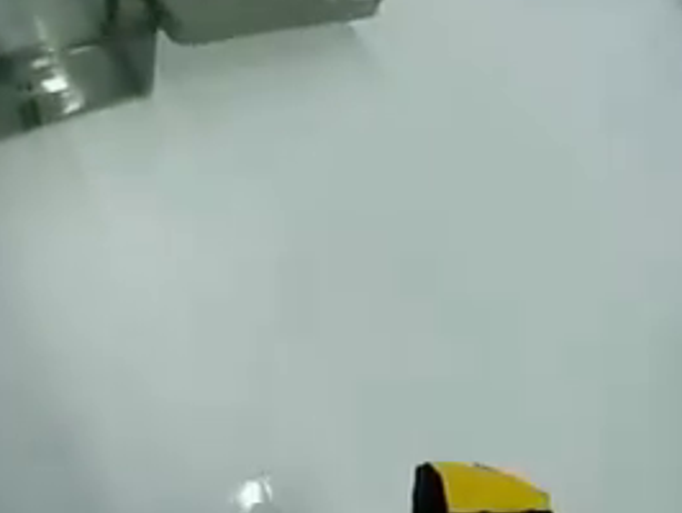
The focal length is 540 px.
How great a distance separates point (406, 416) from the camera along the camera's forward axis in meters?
0.192

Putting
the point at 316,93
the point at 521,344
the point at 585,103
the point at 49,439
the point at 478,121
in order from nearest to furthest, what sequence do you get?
1. the point at 49,439
2. the point at 521,344
3. the point at 316,93
4. the point at 478,121
5. the point at 585,103

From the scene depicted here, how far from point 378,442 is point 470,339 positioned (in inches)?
2.27

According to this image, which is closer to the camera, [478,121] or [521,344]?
[521,344]

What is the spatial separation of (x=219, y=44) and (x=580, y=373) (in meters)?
0.227

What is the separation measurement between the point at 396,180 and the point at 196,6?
0.115 meters

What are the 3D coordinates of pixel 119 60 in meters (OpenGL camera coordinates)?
(-0.080, 0.074, -0.181)

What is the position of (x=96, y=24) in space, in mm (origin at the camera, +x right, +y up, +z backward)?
(-109, 111, -219)

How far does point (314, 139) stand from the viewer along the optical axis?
23.2cm

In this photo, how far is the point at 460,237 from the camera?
0.772 ft

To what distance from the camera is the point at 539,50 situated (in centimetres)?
33.2

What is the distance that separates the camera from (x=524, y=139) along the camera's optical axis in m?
0.281

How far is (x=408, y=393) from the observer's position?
19.6 centimetres

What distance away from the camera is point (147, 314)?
6.91 inches

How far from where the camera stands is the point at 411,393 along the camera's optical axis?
197mm

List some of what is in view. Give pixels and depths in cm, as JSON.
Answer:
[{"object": "box", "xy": [11, 14], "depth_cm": 18.2}]

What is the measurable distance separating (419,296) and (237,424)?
0.286ft

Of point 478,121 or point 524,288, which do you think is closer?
point 524,288
